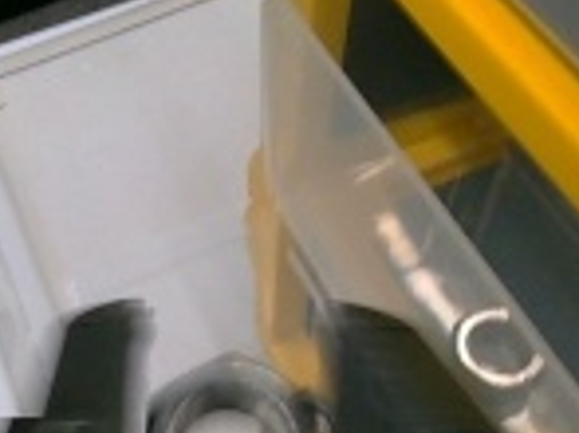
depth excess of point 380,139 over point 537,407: 2.4 cm
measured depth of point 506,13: 15.4 cm
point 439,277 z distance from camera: 15.4 cm
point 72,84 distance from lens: 18.3 cm
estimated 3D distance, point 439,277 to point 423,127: 11.3 cm
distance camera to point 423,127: 26.1 cm
